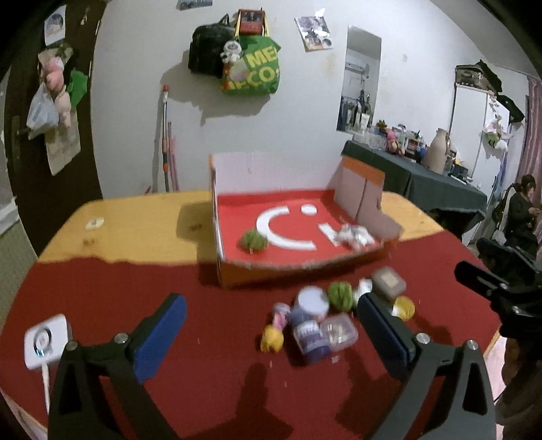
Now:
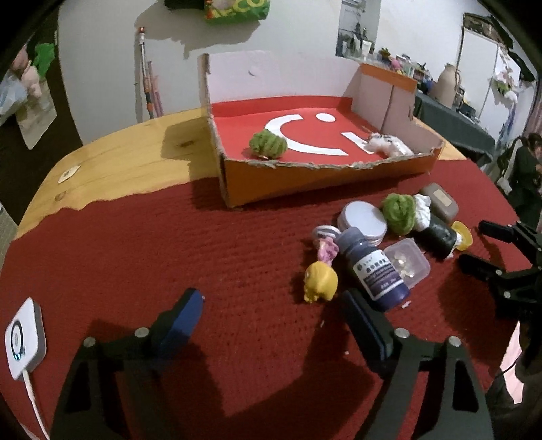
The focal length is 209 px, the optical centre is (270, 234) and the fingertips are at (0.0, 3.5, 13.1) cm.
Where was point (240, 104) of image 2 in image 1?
[240, 196]
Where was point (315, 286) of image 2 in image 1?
[267, 342]
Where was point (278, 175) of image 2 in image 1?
[253, 272]
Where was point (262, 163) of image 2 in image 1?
[243, 265]
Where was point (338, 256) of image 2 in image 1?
[287, 324]
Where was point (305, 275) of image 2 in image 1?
[263, 335]
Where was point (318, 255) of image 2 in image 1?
[272, 323]
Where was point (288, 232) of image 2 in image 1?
[258, 307]
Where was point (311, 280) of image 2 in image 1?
[264, 338]
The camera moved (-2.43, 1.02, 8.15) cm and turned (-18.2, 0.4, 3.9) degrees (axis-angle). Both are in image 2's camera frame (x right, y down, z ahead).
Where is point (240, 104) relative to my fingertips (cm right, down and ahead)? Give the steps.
In image 1: (240, 196)
Lens distortion: too large to triangulate
Depth by eye ≈ 26.6 cm
Right of the camera ≈ -4.5 cm
Down from the camera ≈ -19.4 cm
Offset = (right, down, depth) - fingertips = (-4.5, -19.4, 26.6) - (0.0, 3.5, 13.1) = (-4.5, -22.9, 13.5) cm
Would closing now pinch that exact spot? no
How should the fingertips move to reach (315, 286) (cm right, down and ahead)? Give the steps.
In image 1: (267, 342)
Lens distortion: small
Corrected for the turn = (267, 342) rotated by (18.2, -0.4, -3.9) degrees = (270, 268)
Disparity in x = 270 - 315 = -45 px
Pixels from centre = 270 - 270 = 0 px
Depth = (focal length * move right - pixels from centre * move ahead) / disparity = (209 * (-2.43) - 0 * 8.15) / (-45) = (-507.87 - 0) / (-45) = -507.87 / (-45) = 11.3 cm
Right of the camera = (x - centre x) * depth / focal length = (315 - 270) * 11.3 / 209 = 2.4 cm
Down from the camera = (y - centre y) * depth / focal length = (286 - 234) * 11.3 / 209 = 2.8 cm
Offset = (right, down, depth) - fingertips = (2.4, 2.8, 11.3) - (0.0, 3.5, 13.1) = (2.4, -0.7, -1.8) cm
Would closing now pinch that exact spot? maybe
